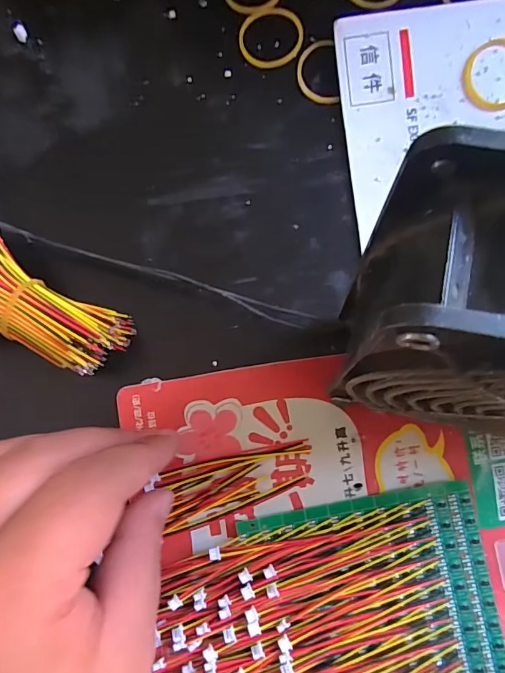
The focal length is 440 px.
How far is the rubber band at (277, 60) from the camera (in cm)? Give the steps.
Opposite edges: (237, 38), (304, 38)
Actual size: about 3.1 cm
Size in the image = 304 - 237 = 67 px
Distance from the camera = focal length * actual size / size in the image = 440 * 3.1 / 67 = 20.4 cm
